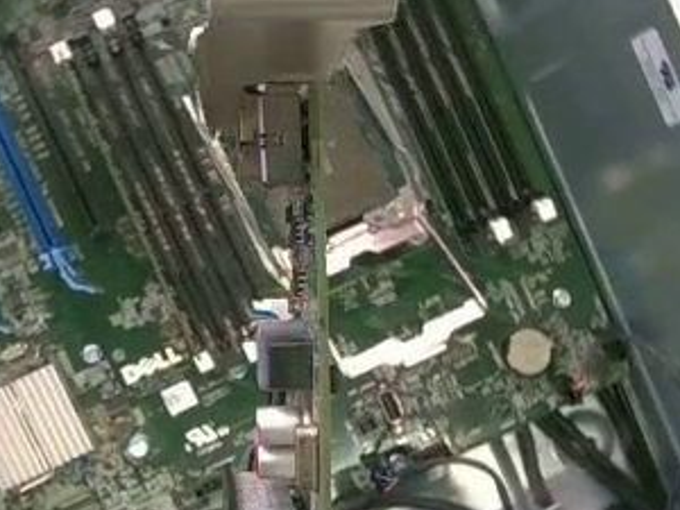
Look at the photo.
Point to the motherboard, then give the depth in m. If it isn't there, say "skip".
(35, 218), 0.360 m

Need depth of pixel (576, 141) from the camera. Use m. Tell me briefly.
Approximately 0.367 m.

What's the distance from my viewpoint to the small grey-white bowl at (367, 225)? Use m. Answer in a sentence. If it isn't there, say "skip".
skip

